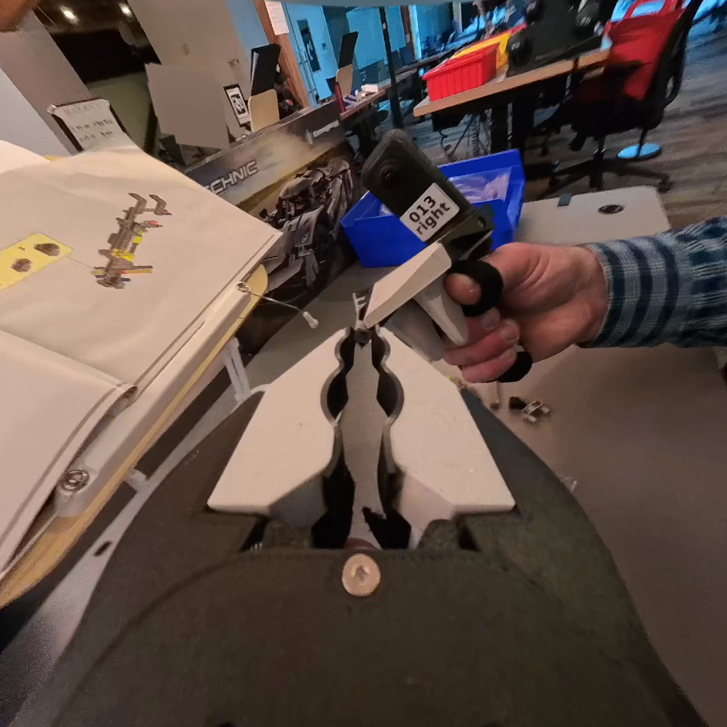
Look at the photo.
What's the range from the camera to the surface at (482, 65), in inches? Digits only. 51
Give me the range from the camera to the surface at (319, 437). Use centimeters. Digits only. 8
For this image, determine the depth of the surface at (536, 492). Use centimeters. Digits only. 7
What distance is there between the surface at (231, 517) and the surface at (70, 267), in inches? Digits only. 11
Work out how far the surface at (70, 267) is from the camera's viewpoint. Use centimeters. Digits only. 24
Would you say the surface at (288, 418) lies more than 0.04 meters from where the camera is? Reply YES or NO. YES.
